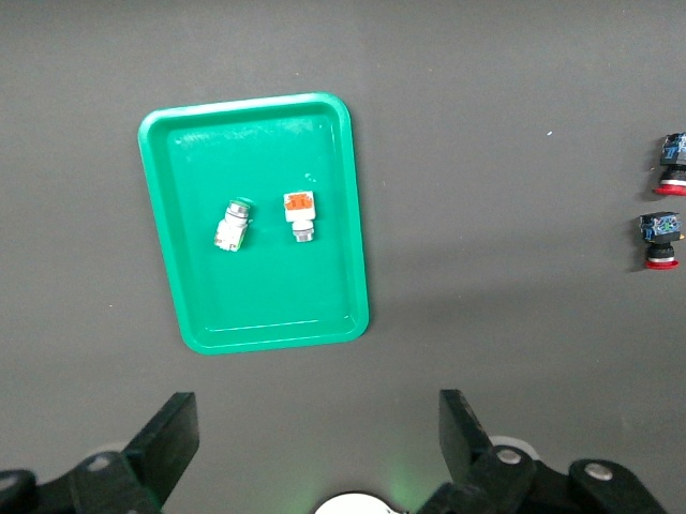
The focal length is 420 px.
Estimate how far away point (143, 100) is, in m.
0.525
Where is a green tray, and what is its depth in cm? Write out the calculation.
Location: (277, 293)
Edges: (241, 100), (268, 348)
Apparent size = √((268 − 241)² + (348 − 100)²) = 249 px
True size ≈ 33.1 cm
Depth = focal length × true size ÷ apparent size = 420 × 33.1 ÷ 249 = 55.8 cm
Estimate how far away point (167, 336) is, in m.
0.611
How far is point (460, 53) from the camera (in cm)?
51.6
